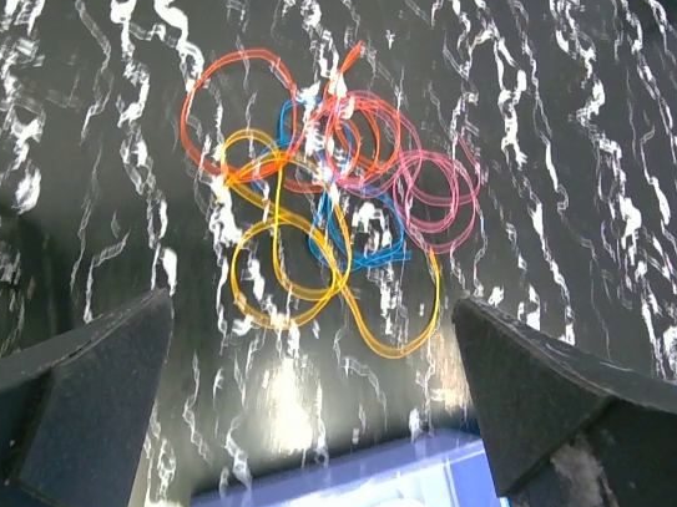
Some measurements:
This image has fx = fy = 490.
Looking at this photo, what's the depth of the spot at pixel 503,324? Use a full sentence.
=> The photo places the spot at pixel 503,324 at a depth of 118 mm.
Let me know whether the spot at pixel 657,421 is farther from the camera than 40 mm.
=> yes
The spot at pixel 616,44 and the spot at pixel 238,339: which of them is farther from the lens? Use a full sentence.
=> Of the two, the spot at pixel 616,44 and the spot at pixel 238,339, the farther is the spot at pixel 616,44.
